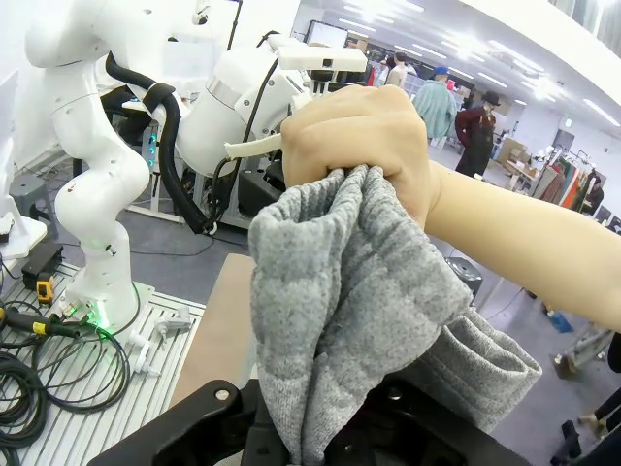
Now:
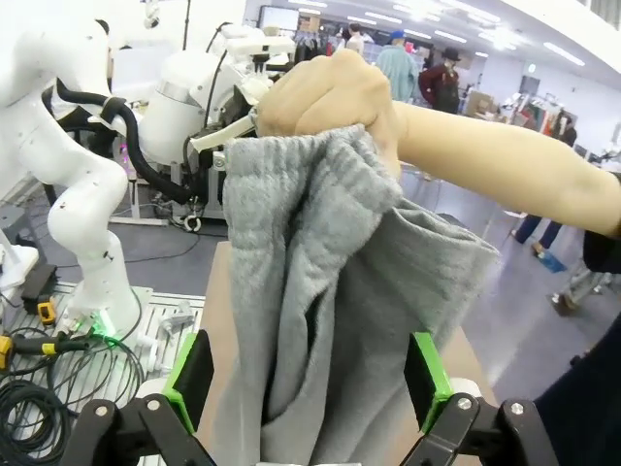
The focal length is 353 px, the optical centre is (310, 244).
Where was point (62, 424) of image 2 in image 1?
[38, 406]
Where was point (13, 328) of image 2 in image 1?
[8, 299]
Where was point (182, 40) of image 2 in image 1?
[228, 42]
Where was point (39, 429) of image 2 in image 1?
[14, 405]
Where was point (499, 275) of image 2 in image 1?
[505, 327]
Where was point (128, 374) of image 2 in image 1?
[114, 369]
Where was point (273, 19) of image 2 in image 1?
[321, 36]
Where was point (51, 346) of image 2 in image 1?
[42, 326]
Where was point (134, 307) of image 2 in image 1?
[132, 303]
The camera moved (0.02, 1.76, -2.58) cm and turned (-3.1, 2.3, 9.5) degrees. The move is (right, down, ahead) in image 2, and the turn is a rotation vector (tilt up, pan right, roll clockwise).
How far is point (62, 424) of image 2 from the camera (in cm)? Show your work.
In image 1: (38, 406)
Lens distortion: too large to triangulate
Depth ≈ 52.5 cm
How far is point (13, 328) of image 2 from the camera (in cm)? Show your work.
In image 1: (8, 299)
Lens distortion: too large to triangulate
Depth ≈ 67.1 cm
